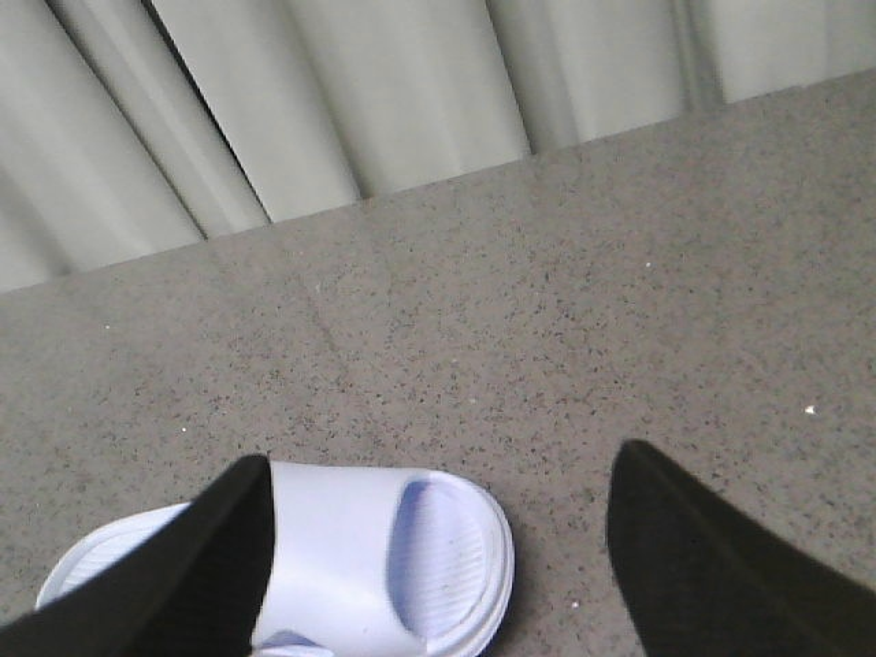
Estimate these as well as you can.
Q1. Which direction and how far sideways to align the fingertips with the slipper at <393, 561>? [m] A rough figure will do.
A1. left by 0.02 meters

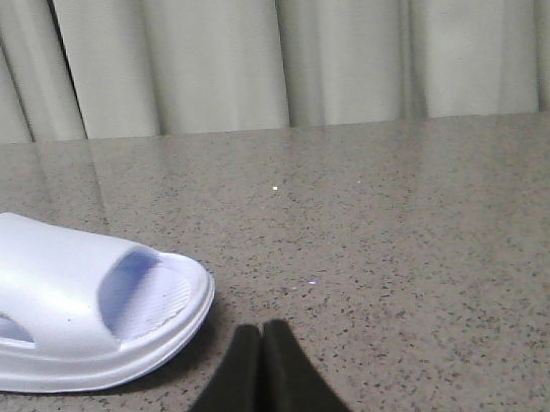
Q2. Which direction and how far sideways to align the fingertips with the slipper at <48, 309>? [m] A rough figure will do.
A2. left by 0.09 meters

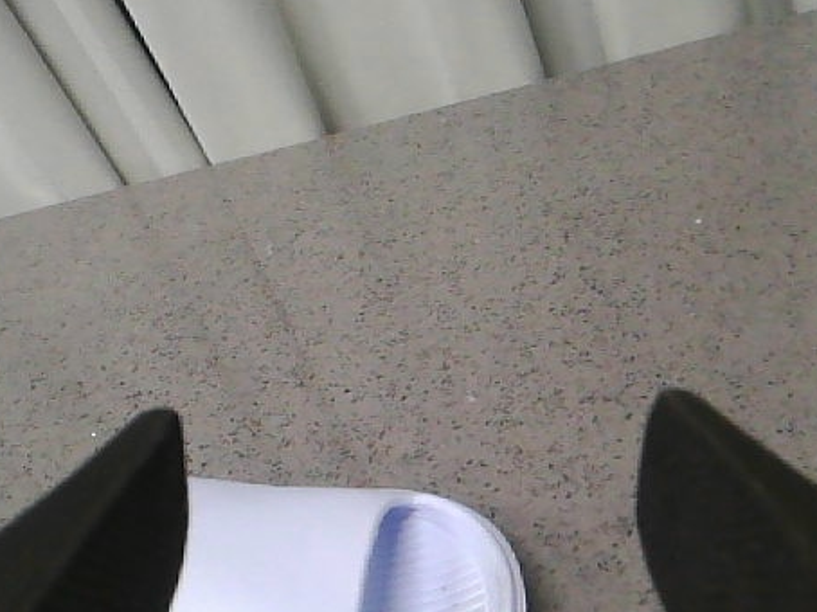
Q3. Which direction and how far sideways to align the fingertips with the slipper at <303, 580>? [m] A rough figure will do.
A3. left by 0.04 meters

